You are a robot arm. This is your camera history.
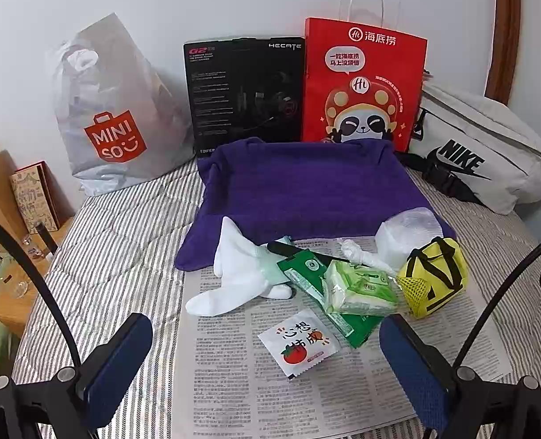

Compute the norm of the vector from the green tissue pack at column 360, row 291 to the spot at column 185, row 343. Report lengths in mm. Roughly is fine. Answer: 190 mm
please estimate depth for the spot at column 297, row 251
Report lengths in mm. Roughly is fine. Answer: 335 mm
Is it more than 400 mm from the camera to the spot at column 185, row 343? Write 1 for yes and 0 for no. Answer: 0
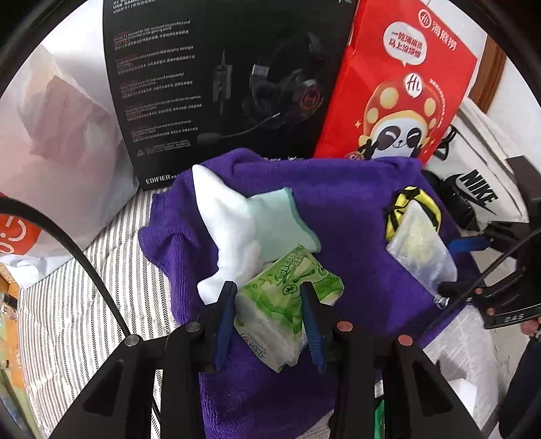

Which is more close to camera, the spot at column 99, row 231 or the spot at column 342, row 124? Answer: the spot at column 99, row 231
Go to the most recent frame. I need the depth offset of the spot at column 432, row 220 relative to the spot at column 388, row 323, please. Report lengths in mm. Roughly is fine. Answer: 51 mm
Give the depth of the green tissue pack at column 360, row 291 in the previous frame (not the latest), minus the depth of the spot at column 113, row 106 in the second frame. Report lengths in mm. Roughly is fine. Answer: 132 mm
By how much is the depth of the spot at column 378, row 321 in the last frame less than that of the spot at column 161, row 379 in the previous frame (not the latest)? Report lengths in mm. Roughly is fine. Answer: 63 mm
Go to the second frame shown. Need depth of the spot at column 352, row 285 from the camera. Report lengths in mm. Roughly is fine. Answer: 174 mm
